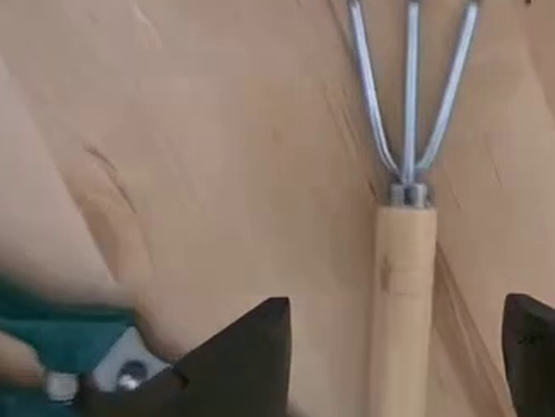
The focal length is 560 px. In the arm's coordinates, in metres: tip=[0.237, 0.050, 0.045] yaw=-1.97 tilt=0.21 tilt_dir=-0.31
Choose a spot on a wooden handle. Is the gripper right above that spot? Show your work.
Wooden handle: at (405, 226)
Going straight down, the gripper lands at: (389, 261)
Gap right in the picture ≈ 0.005 m
Gap up in the picture ≈ 0.010 m
Picture right, in the arm's axes = (cos(yaw), sin(yaw)) = (cos(-1.97), sin(-1.97)) = (-0.389, -0.921)
Picture up, in the arm's axes = (-sin(yaw), cos(yaw)) = (0.921, -0.389)
Move = gap right × picture right + gap up × picture up = 0.005 × (-0.389, -0.921) + 0.010 × (0.921, -0.389) = (0.007, -0.008) m
Target = tip + move = (0.237, 0.050) + (0.007, -0.008) = (0.244, 0.042) m
Distance to move = √(0.007² + (-0.008)²) = 0.011 m
Lined up (within 0.02 m)? 0.011 < 0.02, so yes
